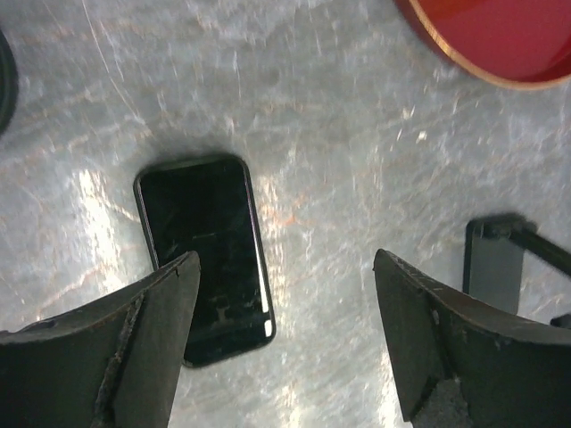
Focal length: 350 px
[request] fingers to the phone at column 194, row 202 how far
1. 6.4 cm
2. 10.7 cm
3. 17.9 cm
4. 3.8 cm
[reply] 2.
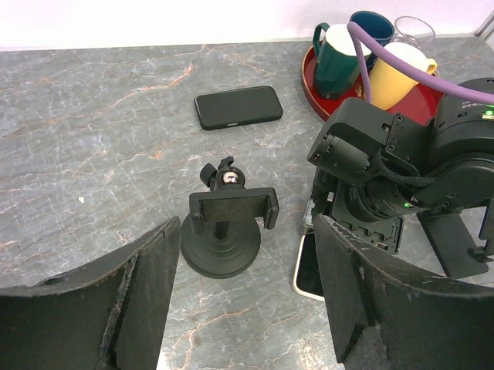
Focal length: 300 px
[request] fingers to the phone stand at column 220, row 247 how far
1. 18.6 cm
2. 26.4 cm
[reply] 2.
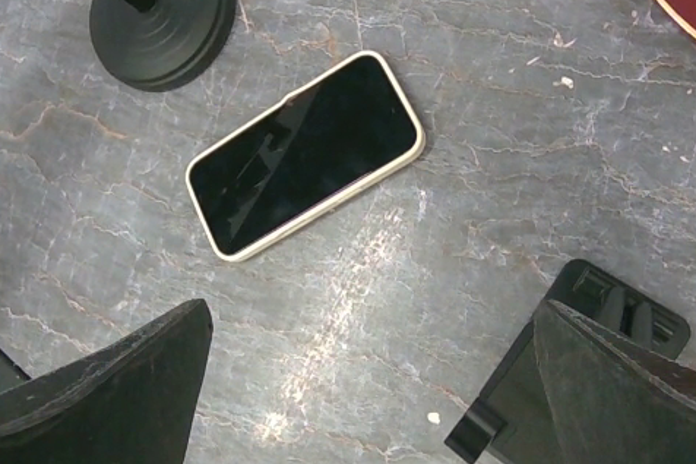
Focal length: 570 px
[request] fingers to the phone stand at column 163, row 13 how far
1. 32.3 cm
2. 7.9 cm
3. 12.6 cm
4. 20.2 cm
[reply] 1.
